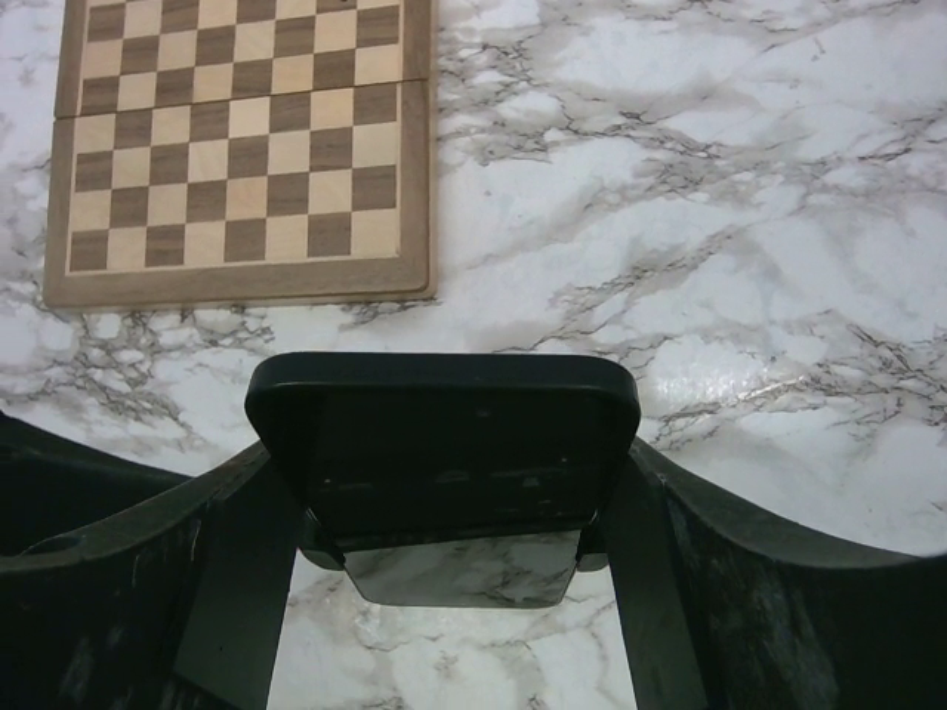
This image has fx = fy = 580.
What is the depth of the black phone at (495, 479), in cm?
12.7
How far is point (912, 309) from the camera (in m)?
0.346
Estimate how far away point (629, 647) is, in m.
0.118
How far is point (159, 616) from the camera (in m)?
0.076
